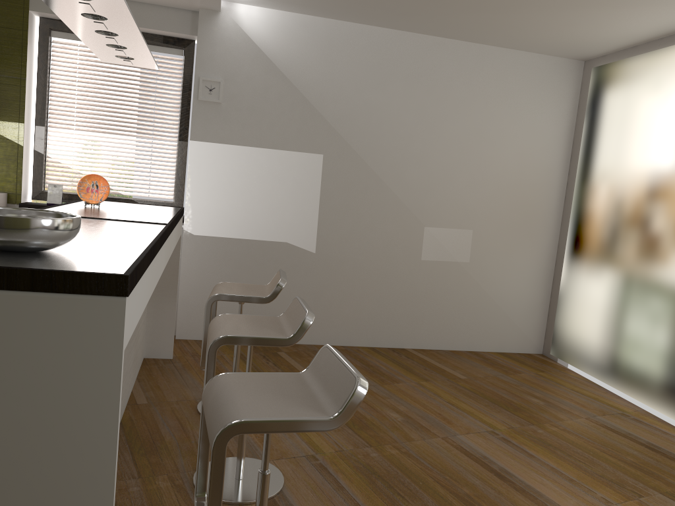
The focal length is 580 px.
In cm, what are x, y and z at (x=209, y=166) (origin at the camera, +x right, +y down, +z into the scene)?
(-104, -70, 475)

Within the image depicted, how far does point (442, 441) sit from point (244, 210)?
8.14 feet

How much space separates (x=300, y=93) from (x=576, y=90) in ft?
8.35

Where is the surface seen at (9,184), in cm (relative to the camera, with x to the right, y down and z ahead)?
(-256, -54, 456)

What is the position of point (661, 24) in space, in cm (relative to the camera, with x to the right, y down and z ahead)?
(227, -161, 410)

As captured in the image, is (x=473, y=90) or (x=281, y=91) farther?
(x=473, y=90)

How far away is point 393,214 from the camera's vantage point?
5.13 m

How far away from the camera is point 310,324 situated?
2.48 meters

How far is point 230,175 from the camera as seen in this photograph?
480cm

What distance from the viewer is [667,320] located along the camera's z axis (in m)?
4.13

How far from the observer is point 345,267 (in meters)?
5.10

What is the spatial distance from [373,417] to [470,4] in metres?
2.89

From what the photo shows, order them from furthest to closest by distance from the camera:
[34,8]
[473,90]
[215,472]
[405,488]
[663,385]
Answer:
[473,90] > [34,8] > [663,385] > [405,488] > [215,472]

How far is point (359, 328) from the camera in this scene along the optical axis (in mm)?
5207

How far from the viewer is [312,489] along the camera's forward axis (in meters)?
2.70

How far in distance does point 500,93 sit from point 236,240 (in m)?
2.66

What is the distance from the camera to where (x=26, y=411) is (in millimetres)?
1396

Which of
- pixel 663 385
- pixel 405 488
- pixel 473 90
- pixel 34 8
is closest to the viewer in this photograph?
pixel 405 488

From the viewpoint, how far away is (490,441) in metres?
3.45

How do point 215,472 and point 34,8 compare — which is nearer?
point 215,472

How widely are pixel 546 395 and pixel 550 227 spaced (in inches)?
68.7

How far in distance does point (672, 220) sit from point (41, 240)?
410 centimetres
